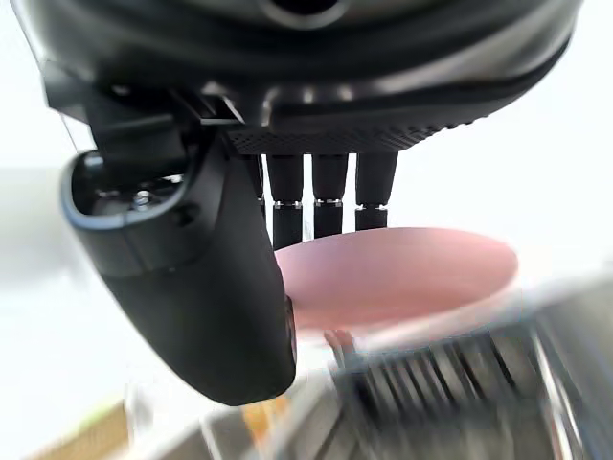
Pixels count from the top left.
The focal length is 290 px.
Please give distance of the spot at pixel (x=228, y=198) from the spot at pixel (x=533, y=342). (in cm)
25.5 centimeters.
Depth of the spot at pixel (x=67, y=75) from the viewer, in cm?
4.5 centimeters.
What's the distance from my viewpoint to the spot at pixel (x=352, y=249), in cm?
10.3 centimeters.
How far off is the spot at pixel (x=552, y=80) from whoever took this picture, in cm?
30.9 centimeters.
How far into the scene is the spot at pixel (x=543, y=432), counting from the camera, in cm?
20.5 centimeters.
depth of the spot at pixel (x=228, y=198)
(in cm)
5.7 centimeters.
